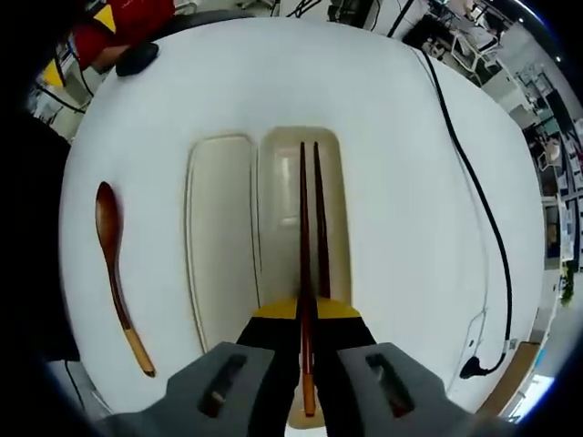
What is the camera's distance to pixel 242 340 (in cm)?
6.3

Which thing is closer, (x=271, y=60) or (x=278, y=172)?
(x=278, y=172)

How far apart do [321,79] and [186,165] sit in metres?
0.149

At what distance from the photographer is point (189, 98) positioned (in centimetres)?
14.0

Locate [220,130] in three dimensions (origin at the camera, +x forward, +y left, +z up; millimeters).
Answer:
(137, 66, 67)

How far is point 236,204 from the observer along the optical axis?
12.7 centimetres

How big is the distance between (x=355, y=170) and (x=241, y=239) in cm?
9.9

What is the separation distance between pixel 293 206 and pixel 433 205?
0.423 ft

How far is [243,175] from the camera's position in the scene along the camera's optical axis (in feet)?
0.430

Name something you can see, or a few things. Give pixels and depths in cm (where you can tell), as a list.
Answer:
- black cable (480, 192)
- wooden spoon (114, 264)
- beige cutlery case (278, 164): 13.4 cm

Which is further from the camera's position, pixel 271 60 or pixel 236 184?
pixel 271 60

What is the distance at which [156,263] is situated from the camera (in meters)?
0.113

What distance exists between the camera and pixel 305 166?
0.137 metres

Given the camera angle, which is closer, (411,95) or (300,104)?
(300,104)

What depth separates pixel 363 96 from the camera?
0.531 feet

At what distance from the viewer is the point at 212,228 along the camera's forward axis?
0.401 ft

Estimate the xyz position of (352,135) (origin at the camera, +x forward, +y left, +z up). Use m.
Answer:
(0.150, -0.043, 0.066)

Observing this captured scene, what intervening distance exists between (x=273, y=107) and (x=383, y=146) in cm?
10.0
